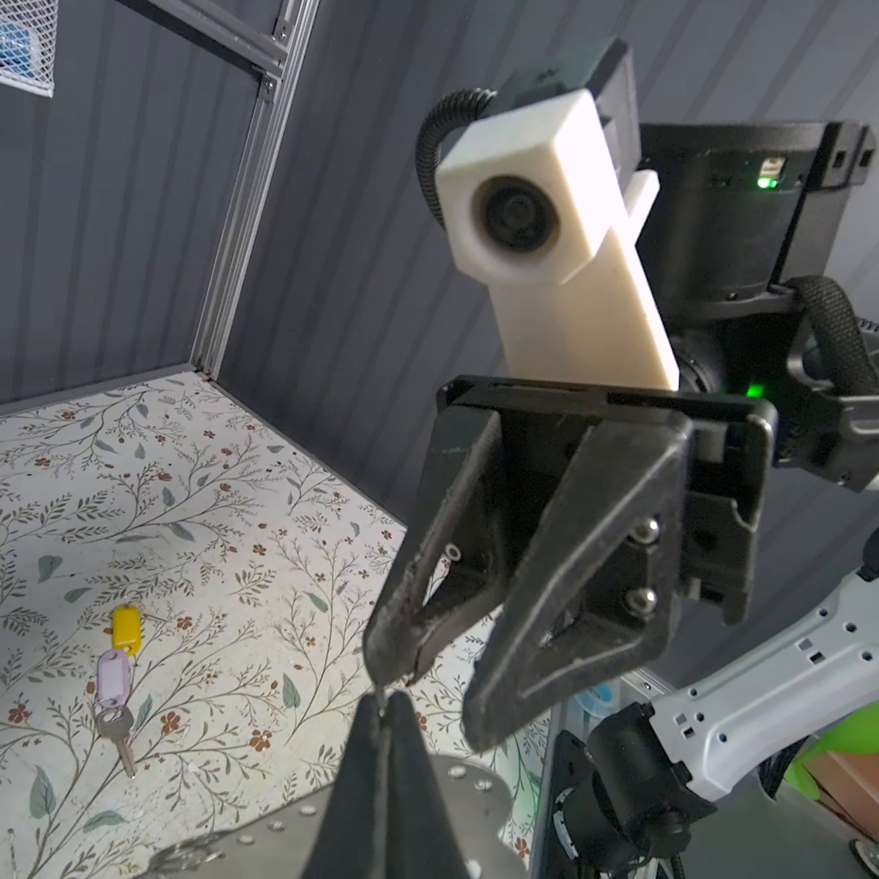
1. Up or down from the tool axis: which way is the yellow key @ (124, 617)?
Shift down.
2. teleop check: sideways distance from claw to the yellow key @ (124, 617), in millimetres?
Around 232 millimetres left.
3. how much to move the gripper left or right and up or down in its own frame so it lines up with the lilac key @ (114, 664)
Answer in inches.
It's 8.8 inches left and 10.2 inches down.
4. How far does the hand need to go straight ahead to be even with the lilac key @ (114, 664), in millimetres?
229 millimetres forward.
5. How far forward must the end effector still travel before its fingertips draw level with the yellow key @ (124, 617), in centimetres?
26.9 centimetres forward.
